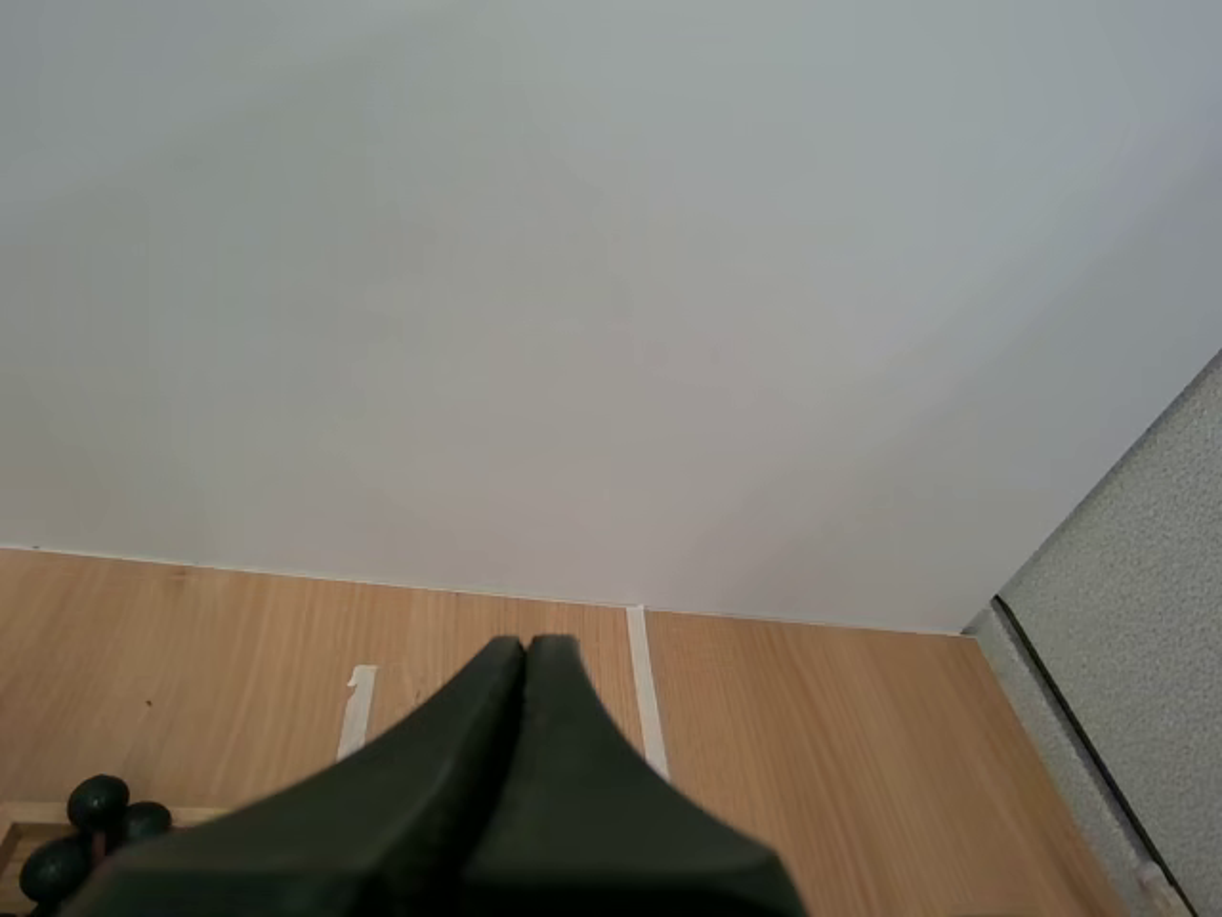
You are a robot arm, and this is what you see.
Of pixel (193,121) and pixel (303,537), pixel (193,121) is higher.
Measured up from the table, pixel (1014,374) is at 224 mm.
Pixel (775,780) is 0 mm above the table.
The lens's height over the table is 380 mm.
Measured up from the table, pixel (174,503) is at 55 mm.
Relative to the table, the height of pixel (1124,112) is 353 mm.
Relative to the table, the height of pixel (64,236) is 211 mm.
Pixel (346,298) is 203 mm above the table.
